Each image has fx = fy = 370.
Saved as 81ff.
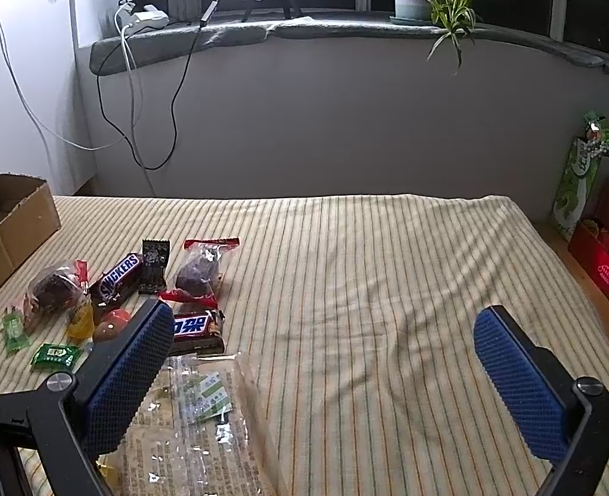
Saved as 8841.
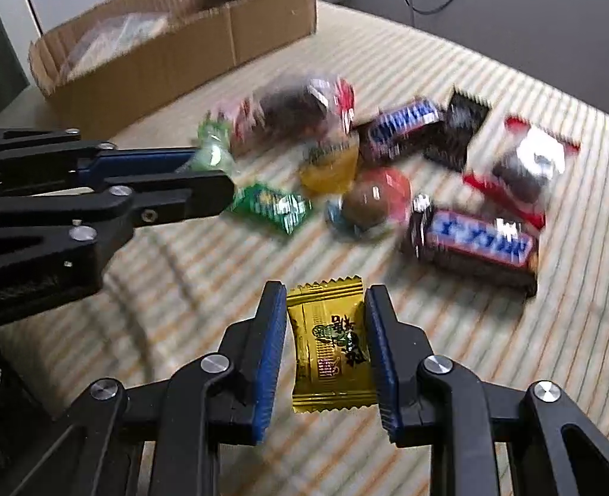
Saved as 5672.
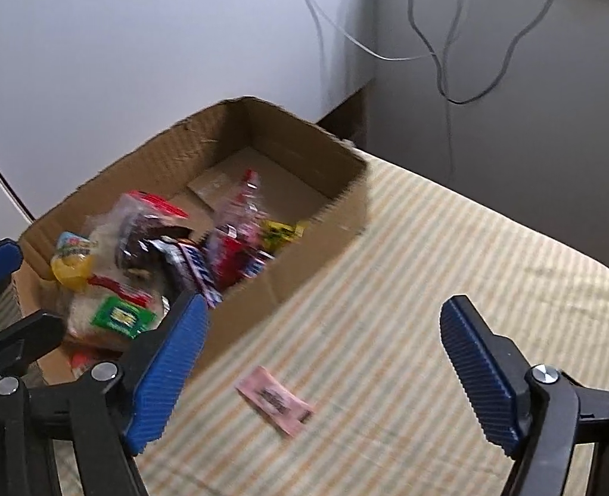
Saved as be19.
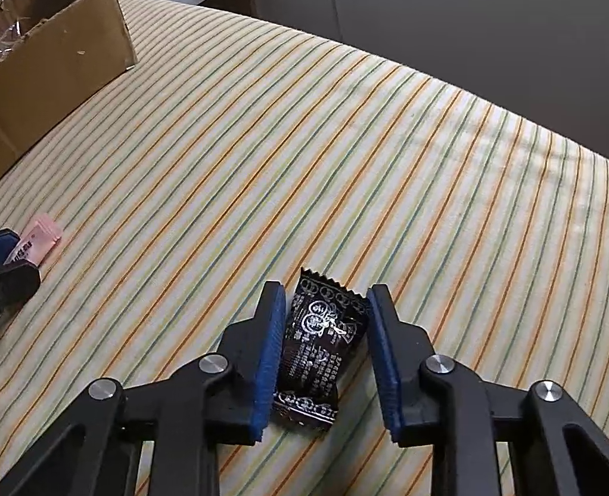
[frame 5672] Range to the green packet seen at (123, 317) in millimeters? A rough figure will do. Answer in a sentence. The green packet seen at (123, 317) is at a depth of 210mm.
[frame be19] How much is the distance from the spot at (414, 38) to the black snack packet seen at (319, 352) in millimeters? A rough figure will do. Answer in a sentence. The estimated distance from the black snack packet seen at (319, 352) to the spot at (414, 38) is 534mm.
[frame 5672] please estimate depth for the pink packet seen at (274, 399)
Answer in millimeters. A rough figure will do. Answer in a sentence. The camera is separated from the pink packet seen at (274, 399) by 215mm.
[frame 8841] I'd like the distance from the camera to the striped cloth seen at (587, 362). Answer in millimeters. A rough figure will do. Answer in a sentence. The striped cloth seen at (587, 362) has a depth from the camera of 137mm.
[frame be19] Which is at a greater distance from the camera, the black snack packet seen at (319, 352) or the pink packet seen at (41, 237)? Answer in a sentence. Comparing the black snack packet seen at (319, 352) with the pink packet seen at (41, 237), the object at greater depth is the pink packet.
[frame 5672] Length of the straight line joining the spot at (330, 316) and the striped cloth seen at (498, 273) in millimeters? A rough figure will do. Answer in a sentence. The vector from the spot at (330, 316) to the striped cloth seen at (498, 273) has a length of 130mm.
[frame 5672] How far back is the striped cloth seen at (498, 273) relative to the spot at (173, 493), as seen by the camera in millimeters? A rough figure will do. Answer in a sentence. The striped cloth seen at (498, 273) is more remote from the camera than the spot at (173, 493) by 67mm.
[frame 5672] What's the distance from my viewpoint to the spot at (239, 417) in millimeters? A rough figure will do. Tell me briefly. The spot at (239, 417) sits 212mm from the camera.
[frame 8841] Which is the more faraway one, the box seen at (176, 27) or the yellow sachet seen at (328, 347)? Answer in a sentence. Between the box seen at (176, 27) and the yellow sachet seen at (328, 347), the greater distance from the camera belongs to the box.
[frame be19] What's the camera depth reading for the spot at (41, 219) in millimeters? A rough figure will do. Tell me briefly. The depth of the spot at (41, 219) is 149mm.
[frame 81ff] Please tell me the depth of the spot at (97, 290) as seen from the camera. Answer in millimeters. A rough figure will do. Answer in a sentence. Along the camera's viewing axis, the spot at (97, 290) is 298mm out.
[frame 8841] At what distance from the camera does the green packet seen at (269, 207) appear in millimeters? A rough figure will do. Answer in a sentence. By my estimate, the green packet seen at (269, 207) is 195mm from the camera.
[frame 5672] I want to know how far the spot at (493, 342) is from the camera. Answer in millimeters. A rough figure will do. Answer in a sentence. From where the picture was taken, the spot at (493, 342) is about 84mm away.
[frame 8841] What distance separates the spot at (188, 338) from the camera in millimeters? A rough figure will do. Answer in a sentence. The distance between the lens and the spot at (188, 338) is 164mm.
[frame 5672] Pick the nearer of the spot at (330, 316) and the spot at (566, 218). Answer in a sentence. The nearer to the camera, of the spot at (330, 316) and the spot at (566, 218), is the spot at (330, 316).
